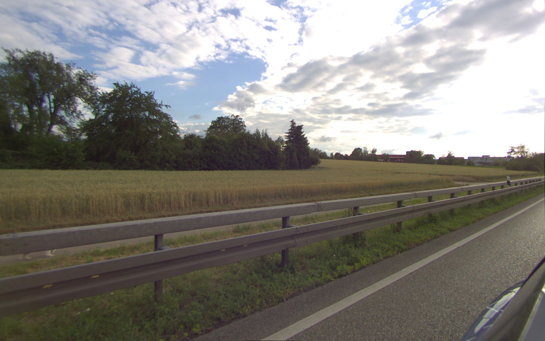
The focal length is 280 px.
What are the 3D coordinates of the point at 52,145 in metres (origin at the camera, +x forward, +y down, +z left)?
(27.79, -2.05, 21.34)

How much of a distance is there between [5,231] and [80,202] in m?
2.39

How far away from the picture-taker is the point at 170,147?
124 feet

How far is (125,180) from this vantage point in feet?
58.2

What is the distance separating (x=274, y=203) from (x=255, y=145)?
29799 millimetres

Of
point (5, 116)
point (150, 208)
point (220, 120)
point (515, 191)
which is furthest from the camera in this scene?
point (220, 120)

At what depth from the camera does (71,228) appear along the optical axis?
9.84 metres

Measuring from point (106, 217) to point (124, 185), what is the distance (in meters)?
3.79

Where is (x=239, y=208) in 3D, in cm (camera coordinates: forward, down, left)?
(1435, 200, 149)

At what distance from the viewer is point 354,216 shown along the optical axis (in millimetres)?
14146

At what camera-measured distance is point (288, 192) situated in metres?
18.3

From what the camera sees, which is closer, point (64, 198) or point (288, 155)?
point (64, 198)

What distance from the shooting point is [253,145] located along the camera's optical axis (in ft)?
148

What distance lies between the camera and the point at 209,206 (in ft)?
45.8

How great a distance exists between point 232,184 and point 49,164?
21.8m

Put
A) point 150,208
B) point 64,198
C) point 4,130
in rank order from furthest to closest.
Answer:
point 4,130
point 150,208
point 64,198

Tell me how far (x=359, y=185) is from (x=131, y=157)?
81.8 feet

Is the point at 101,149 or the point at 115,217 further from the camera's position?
the point at 101,149

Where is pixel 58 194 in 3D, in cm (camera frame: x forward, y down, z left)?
(1103, 102, 824)

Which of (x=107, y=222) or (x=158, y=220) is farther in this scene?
(x=158, y=220)

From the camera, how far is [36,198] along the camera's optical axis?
10438 mm

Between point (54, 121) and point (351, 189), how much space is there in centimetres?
3737

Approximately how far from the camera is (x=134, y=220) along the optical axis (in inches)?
439
